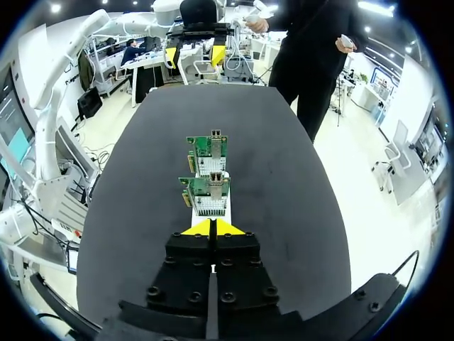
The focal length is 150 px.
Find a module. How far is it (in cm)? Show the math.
Location: (207, 158)
Opposite edges: (188, 155), (226, 152)
Size in pixels = sqrt((226 - 188)**2 + (155 - 152)**2) = 38 px
Actual size ~ 6.6 cm
Distance from the camera = focal length * actual size / size in pixels = 150 * 6.6 / 38 = 26.1 cm
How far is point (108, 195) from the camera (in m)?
0.318
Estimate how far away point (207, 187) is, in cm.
19.0
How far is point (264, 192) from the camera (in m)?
0.327
